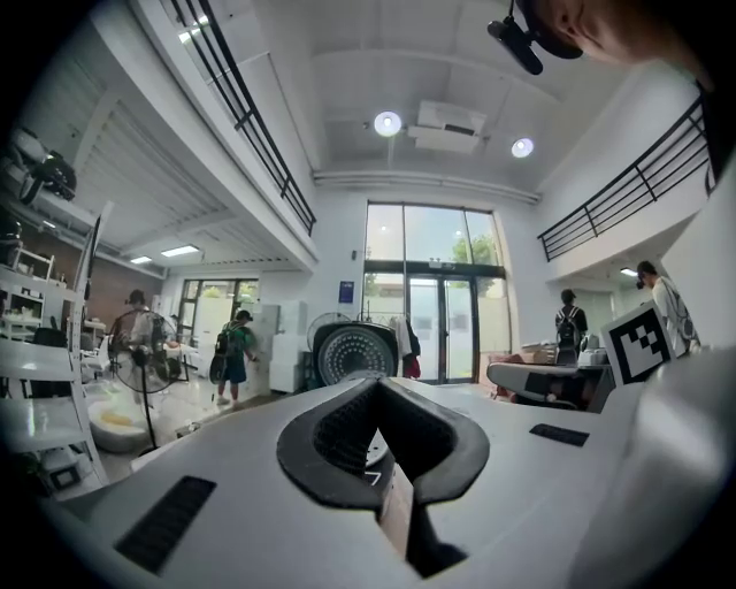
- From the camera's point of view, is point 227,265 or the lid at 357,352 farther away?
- point 227,265
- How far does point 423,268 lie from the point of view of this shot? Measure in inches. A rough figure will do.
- 152 inches
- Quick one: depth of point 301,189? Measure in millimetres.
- 3261 millimetres
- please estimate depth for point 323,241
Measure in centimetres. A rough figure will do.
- 381 centimetres
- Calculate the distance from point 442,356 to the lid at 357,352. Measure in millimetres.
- 3511 millimetres
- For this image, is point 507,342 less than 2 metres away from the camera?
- no
